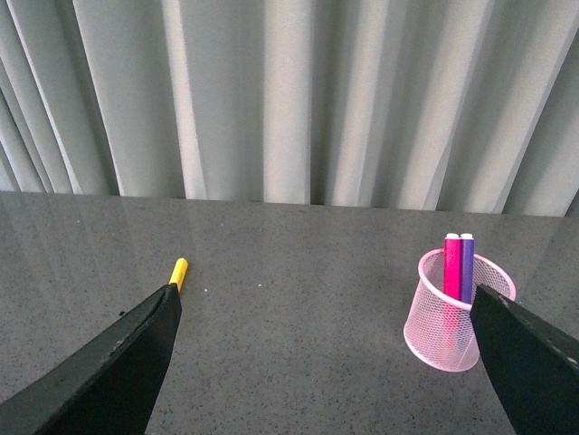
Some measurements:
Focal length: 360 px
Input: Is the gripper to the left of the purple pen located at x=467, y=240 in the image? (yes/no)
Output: Yes
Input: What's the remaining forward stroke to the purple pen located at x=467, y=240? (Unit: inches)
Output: About 8.8 inches, forward only.
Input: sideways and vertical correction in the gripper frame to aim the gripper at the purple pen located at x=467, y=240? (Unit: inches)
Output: The gripper should go 6.6 inches right and 4.9 inches down.
